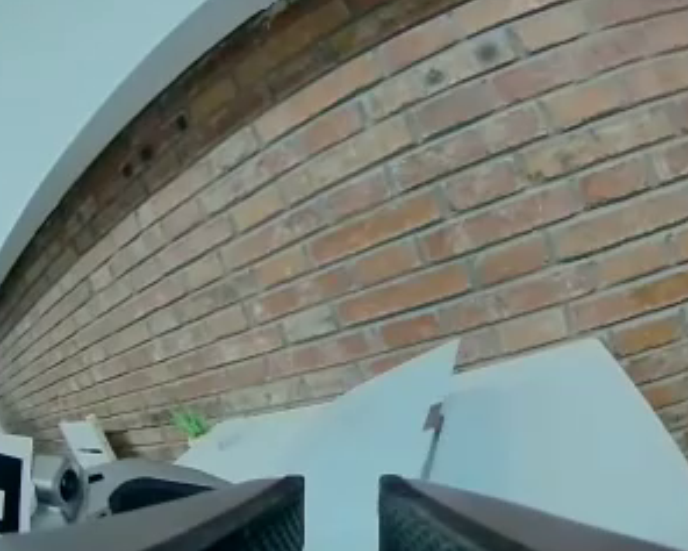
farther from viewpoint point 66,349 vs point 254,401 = point 66,349
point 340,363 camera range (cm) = 63
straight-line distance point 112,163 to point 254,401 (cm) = 64
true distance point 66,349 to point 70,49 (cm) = 93
